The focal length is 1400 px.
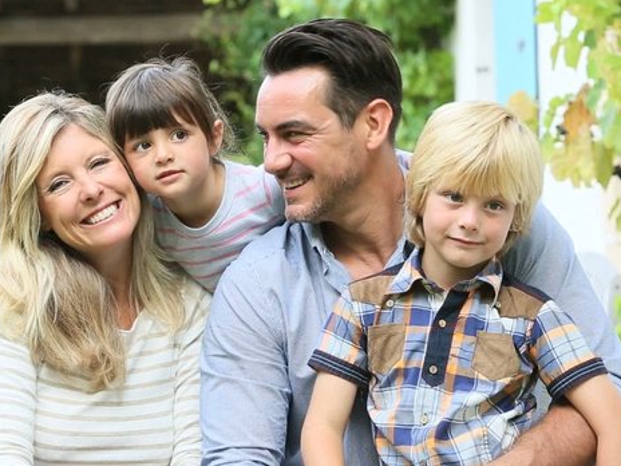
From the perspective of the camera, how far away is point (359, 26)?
2.31 metres

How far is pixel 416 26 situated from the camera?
6937mm

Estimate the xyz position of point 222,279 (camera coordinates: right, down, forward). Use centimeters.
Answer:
(-14, 7, 220)

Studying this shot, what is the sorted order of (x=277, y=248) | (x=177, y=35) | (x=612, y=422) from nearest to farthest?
1. (x=612, y=422)
2. (x=277, y=248)
3. (x=177, y=35)

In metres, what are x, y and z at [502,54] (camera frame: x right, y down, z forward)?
(0.78, -0.72, 5.64)

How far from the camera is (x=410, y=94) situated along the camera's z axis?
6910mm

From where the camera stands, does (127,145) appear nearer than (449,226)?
No

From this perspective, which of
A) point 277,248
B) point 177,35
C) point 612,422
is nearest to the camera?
point 612,422

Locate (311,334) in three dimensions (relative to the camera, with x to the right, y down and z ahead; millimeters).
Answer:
(1, 155, 2137)

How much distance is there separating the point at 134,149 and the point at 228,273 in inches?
10.3

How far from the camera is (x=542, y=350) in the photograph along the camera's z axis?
1.92 meters

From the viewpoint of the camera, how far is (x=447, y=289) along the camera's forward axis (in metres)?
1.99

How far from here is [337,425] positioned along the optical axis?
6.51 ft

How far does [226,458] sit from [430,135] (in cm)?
56

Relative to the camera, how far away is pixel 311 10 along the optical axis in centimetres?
696

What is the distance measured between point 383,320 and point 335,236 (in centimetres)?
31

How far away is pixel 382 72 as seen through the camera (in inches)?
91.7

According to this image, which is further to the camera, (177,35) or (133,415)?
(177,35)

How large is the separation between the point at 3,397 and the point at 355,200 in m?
0.62

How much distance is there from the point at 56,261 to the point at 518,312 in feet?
2.48

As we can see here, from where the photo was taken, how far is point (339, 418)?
199 cm

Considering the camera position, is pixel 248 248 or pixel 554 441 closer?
pixel 554 441

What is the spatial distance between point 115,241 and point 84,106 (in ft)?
0.80
